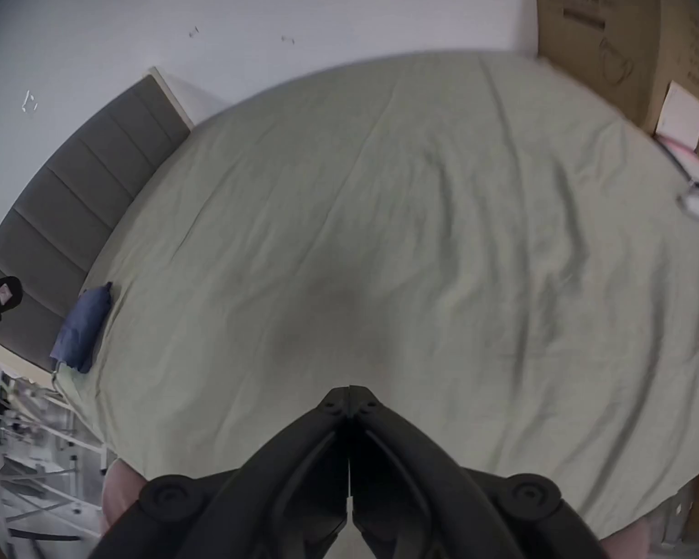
**What distance separates pixel column 272, row 346 from the camera?
a: 453 millimeters
b: 233 millimeters**
b

**Let me know the depth of pixel column 253, row 228.
a: 330 millimeters
b: 715 millimeters**
a

**How much farther than pixel column 249, row 328 is pixel column 187, row 245 from the camera?
a: 58 millimeters
b: 29 millimeters
c: 116 millimeters
d: 14 millimeters**
c

**nearer the camera? pixel column 286, row 281 or pixel column 383, row 101
a: pixel column 286, row 281
b: pixel column 383, row 101**
a

**How far back from the lens is pixel column 542, row 149?
a: 75 millimeters
b: 270 millimeters
c: 115 millimeters
d: 176 millimeters**
b

**What's the 3D distance pixel column 286, row 281 to pixel column 187, row 245?
a: 327 millimeters
b: 473 millimeters
c: 226 millimeters**
c

